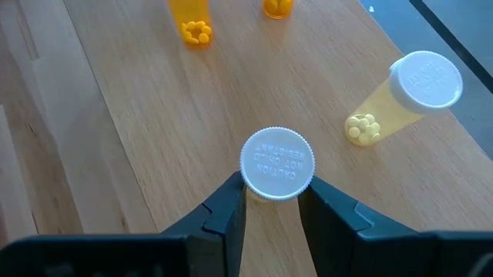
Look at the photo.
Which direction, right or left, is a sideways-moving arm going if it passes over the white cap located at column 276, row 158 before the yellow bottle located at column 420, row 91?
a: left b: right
b
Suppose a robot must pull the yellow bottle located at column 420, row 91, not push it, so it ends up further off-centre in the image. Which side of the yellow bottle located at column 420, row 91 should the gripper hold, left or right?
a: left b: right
b
